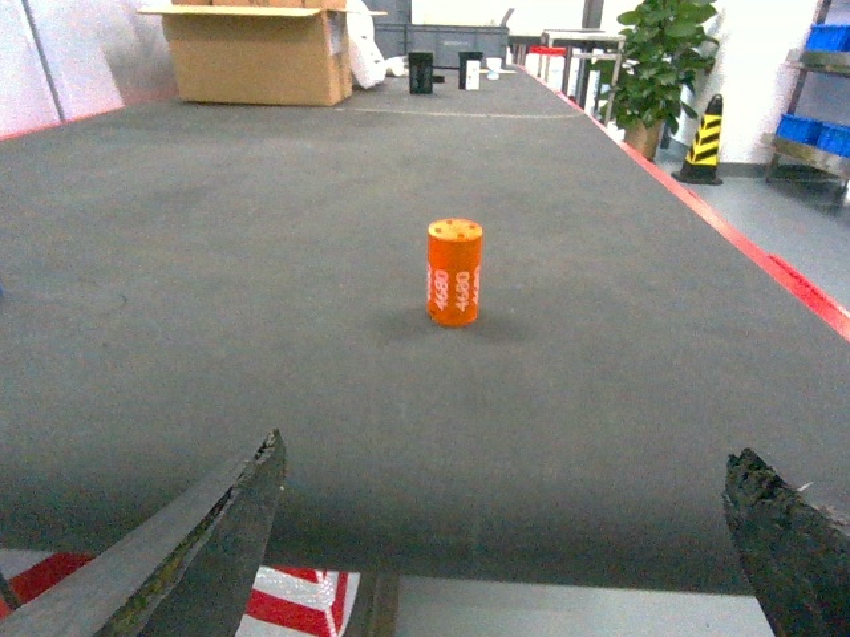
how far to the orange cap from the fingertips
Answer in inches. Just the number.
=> 13.5
